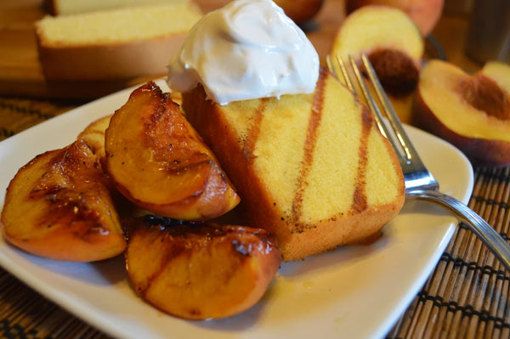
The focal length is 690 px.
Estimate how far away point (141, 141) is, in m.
0.230
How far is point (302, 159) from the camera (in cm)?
25.2
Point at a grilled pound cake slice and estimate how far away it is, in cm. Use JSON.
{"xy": [303, 165], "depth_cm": 25.0}
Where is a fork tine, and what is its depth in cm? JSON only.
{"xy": [390, 112], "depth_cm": 31.4}
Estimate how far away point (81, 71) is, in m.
0.369
